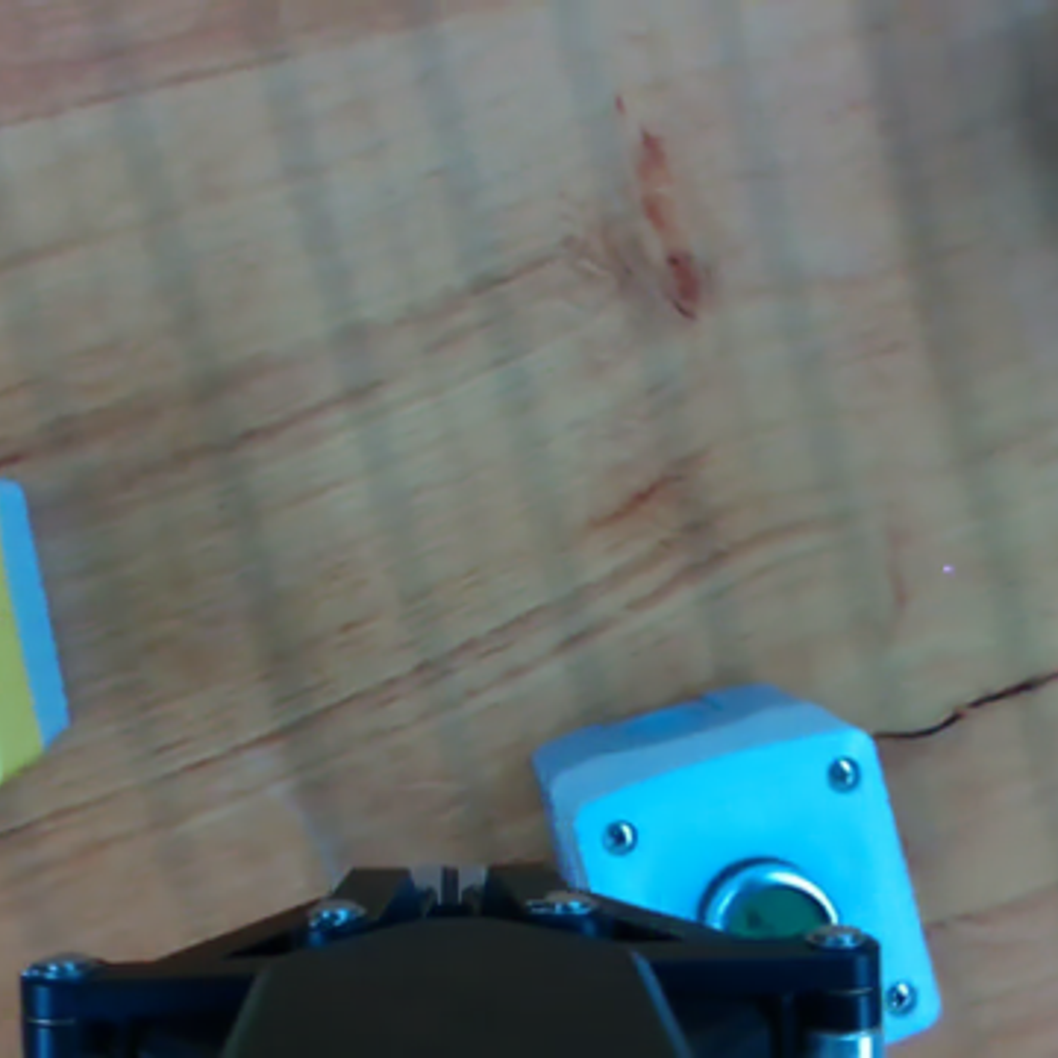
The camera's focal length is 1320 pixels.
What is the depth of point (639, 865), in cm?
29.7
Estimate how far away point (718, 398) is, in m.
0.367
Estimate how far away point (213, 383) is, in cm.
35.6
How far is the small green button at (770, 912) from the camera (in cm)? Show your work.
Physical size ≈ 2.0 cm
Opposite edges: (730, 912), (824, 912)
Size in the image = 824 - 730 = 94 px
Distance from the camera = focal length × physical size / size in the image = 1320 × 2.0 / 94 = 28.1 cm
